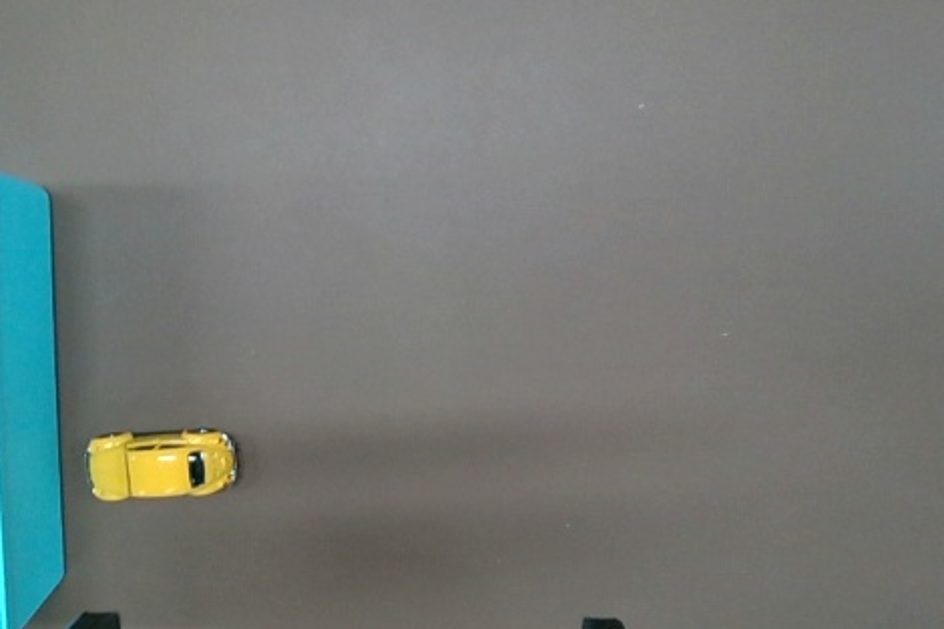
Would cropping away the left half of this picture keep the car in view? no
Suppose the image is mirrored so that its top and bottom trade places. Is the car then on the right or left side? left
